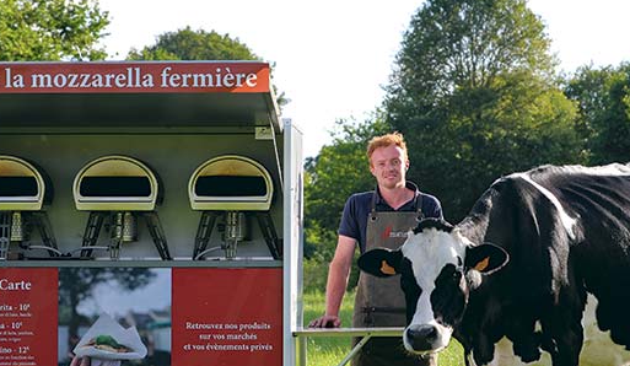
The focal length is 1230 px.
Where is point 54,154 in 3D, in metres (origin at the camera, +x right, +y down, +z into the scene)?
(-1.58, -0.18, 7.36)

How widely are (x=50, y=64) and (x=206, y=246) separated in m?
1.64

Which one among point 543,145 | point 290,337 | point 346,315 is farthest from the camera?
point 543,145

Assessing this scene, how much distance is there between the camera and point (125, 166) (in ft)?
22.7

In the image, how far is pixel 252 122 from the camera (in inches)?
279

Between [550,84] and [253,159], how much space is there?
51.2 metres

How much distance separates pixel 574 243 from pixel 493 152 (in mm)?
45320

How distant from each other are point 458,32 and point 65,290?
51397 mm

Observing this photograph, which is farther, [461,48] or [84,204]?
[461,48]

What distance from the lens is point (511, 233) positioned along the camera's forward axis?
6756mm

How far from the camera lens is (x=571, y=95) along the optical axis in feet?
236

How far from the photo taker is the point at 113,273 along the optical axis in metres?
6.58

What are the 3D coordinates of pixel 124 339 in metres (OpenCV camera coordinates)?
(-1.02, 0.84, 6.52)

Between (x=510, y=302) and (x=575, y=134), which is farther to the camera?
(x=575, y=134)

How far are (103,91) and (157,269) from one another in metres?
1.03

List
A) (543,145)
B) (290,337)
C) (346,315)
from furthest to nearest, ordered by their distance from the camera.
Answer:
(543,145), (346,315), (290,337)

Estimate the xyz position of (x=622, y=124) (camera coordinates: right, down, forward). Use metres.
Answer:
(11.52, -2.16, 47.75)

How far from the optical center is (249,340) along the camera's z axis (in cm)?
658

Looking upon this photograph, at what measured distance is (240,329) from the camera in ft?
21.6

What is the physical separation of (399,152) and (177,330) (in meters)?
1.65

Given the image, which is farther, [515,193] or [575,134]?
[575,134]

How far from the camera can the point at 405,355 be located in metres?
7.04

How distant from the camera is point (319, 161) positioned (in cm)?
6570
